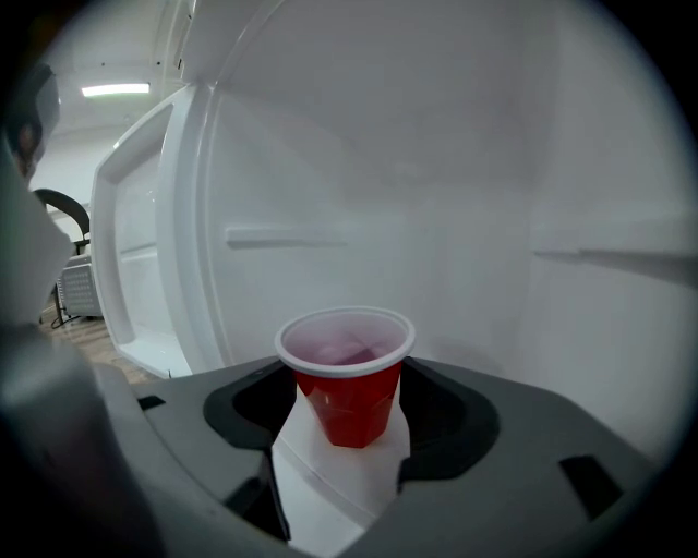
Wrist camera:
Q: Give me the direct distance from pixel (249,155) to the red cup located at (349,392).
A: They're about 0.179 meters apart.
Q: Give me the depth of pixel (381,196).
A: Looks like 0.164 meters.
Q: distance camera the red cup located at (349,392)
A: It's roughly 0.062 meters from the lens.
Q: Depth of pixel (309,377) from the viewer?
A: 0.064 meters, roughly.
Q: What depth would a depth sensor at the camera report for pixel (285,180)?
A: Around 0.134 meters.
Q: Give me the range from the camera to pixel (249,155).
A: Close to 0.107 meters.
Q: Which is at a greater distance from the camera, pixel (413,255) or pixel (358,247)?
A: The more distant is pixel (358,247).
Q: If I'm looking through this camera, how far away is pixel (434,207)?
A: 0.137 meters or so.
